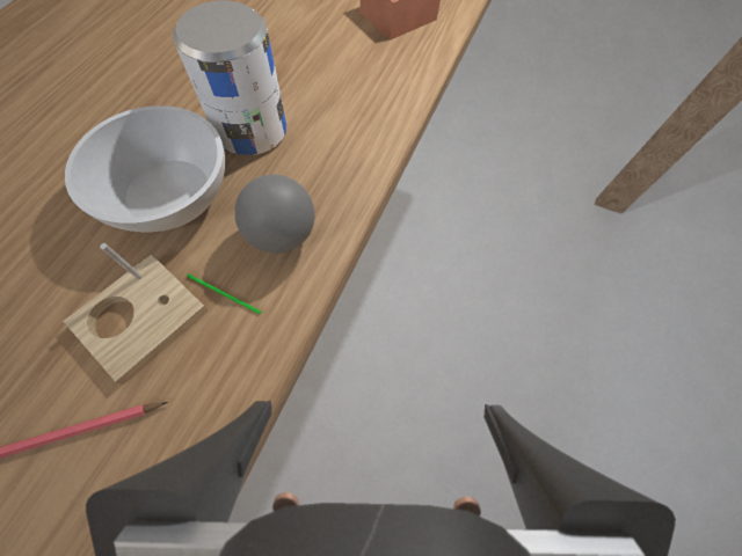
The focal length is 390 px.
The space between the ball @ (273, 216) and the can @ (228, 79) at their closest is 2.5in.
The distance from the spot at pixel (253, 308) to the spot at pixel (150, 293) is 3.3in.
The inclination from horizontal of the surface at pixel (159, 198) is 0°.
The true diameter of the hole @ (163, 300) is 0.4in.
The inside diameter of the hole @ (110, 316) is 1.4in.
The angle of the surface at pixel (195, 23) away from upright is 90°.
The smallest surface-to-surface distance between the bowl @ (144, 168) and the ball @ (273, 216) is 0.9in.
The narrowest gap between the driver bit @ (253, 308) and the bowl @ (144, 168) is 1.6in.
